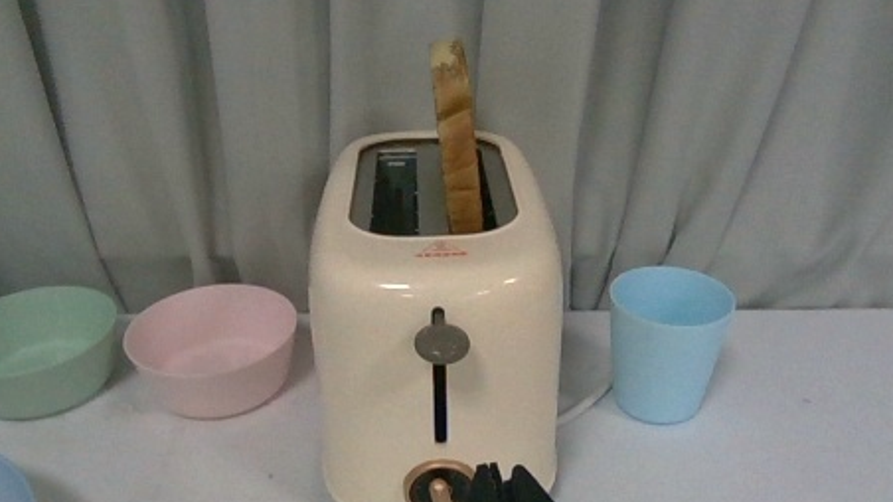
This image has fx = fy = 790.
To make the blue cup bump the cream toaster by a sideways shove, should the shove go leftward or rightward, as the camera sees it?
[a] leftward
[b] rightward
a
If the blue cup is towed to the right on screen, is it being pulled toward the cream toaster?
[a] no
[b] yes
a
